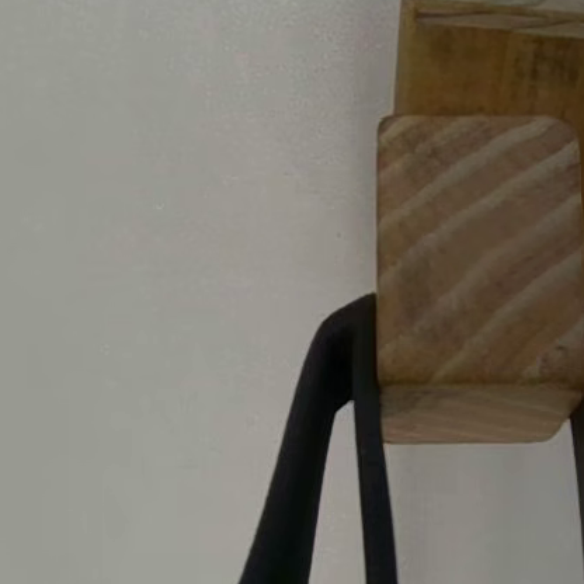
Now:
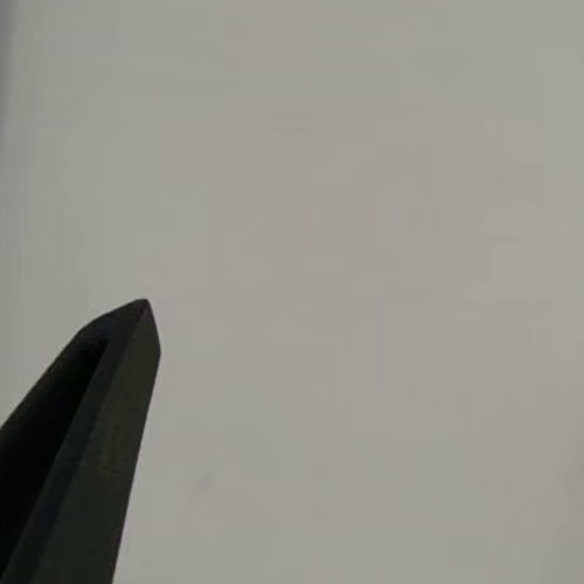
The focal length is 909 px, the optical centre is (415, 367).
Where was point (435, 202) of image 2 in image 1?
out of view
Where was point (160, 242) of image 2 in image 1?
out of view
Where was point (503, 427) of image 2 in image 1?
out of view
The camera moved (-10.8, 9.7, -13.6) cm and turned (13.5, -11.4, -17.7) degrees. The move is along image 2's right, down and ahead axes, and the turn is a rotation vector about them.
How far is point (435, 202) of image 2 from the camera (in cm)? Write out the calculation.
Match in image 1: out of view, so can't triangulate
Depth by eye ≈ 36.8 cm
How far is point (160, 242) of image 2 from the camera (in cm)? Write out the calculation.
Match in image 1: out of view, so can't triangulate
Depth by eye ≈ 42.4 cm
